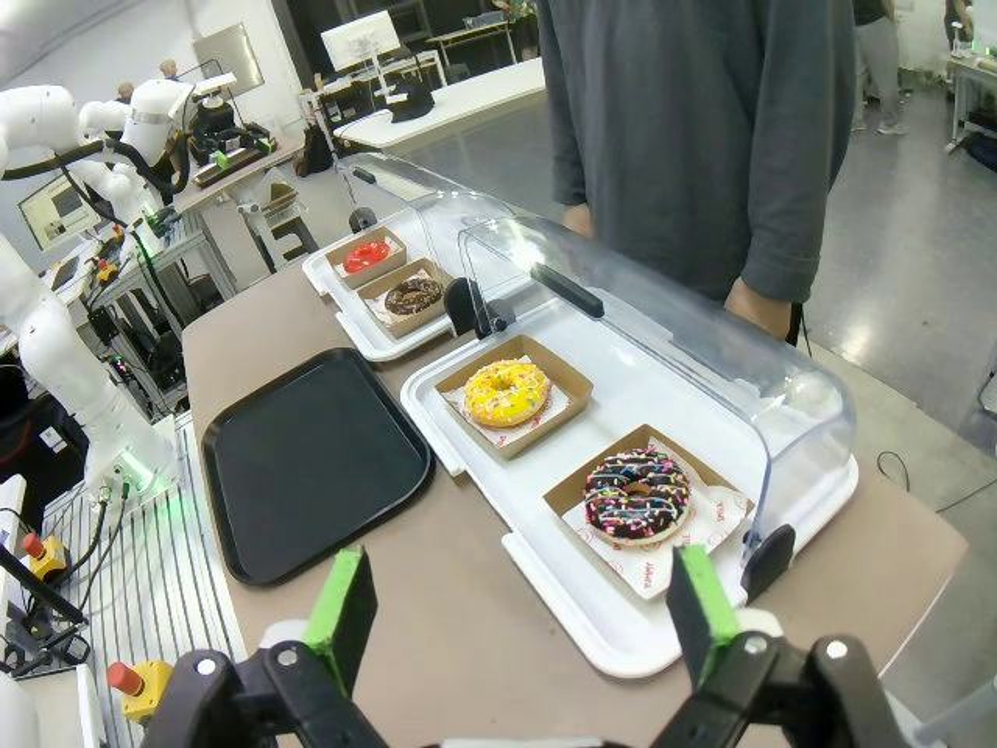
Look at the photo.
Input: In three-dimensional space, how far apart are the dark sprinkled donut at x=413, y=295 and the sprinkled chocolate donut at x=639, y=490 in inches? Roughly is fine. Leave out the unit.
Output: 19
Input: How much is the width of the sprinkled chocolate donut at x=639, y=490 in inches? Roughly is fine. Leave out the unit.
Output: 3
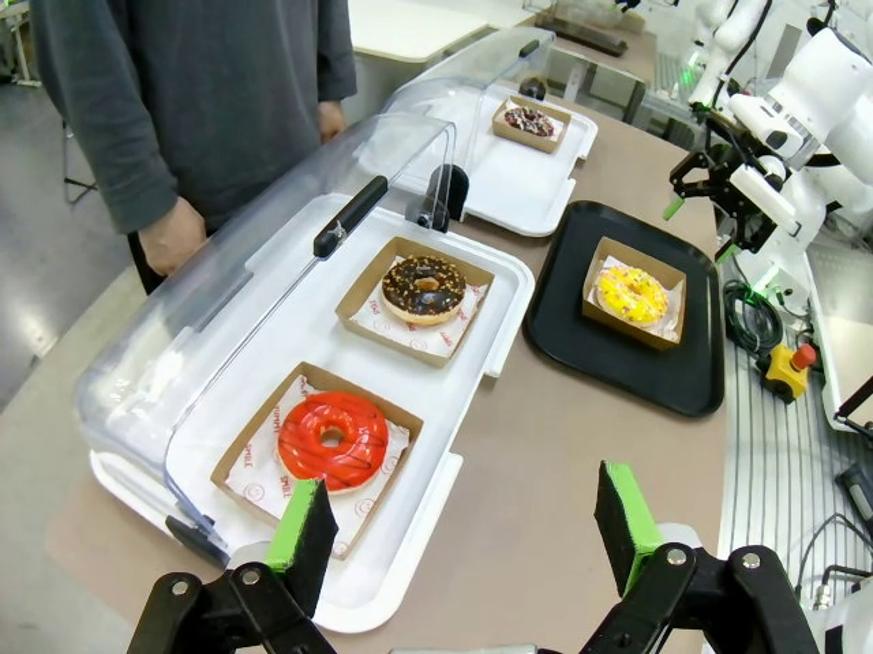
Input: In three-dimensional space, how far apart are the display case at x=168, y=395 and the white tray at x=364, y=585 in inches? Roughly is fine. Leave out the unit.
Output: 8
Input: How much is the width of the chocolate-iced donut at x=423, y=286 in inches? Roughly is fine. Leave out the unit.
Output: 4
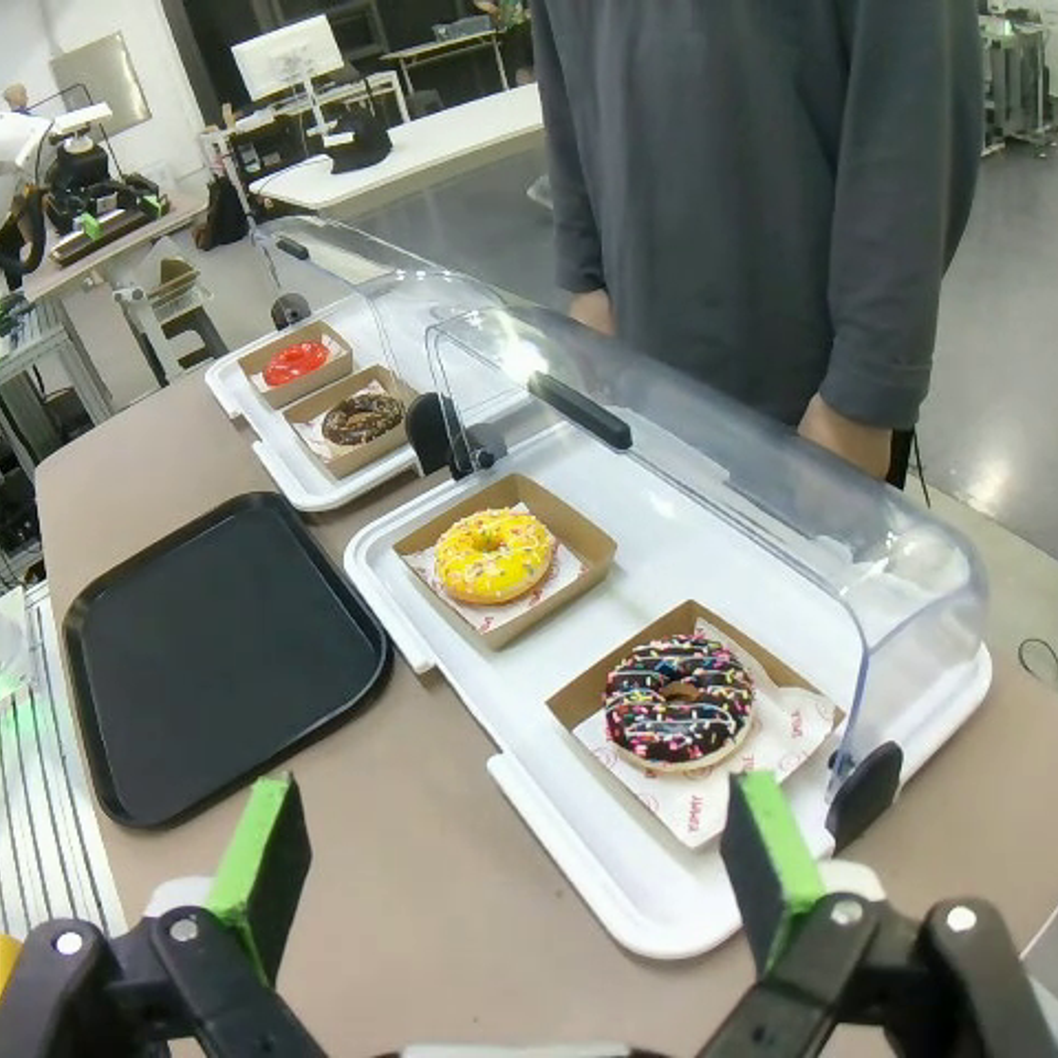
Input: In three-dimensional space, how far apart are the white tray at x=662, y=898 and the yellow donut at x=494, y=552 in inches? Roughly is fine. Leave out the unit.
Output: 11
